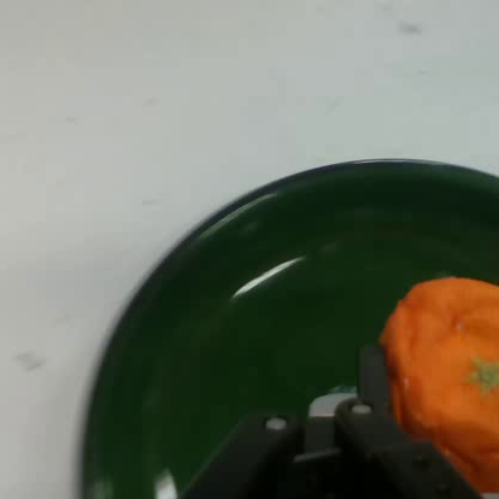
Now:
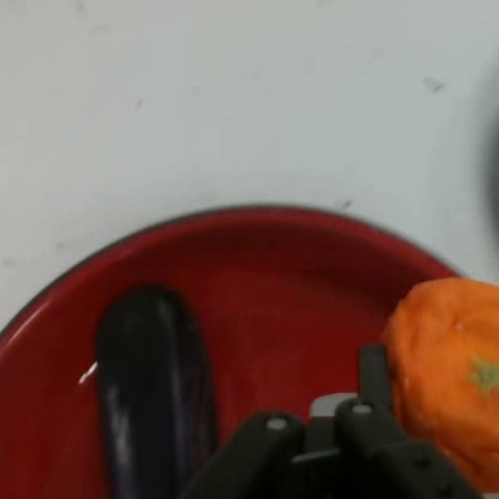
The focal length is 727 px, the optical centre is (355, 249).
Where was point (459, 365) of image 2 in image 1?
moved
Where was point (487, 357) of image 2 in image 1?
moved
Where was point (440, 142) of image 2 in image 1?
[30, 456]
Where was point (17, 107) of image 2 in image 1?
out of view
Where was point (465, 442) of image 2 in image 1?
moved
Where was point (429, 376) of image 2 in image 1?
moved
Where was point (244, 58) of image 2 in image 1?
out of view
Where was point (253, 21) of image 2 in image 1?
out of view
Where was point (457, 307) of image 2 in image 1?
moved
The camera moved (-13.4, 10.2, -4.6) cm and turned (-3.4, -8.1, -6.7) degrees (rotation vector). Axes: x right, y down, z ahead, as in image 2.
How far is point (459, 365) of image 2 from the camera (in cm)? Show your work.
Match in image 1: it moved, so can't triangulate
Depth ≈ 16.0 cm
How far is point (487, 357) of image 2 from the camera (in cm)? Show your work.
Match in image 1: it moved, so can't triangulate
Depth ≈ 16.2 cm
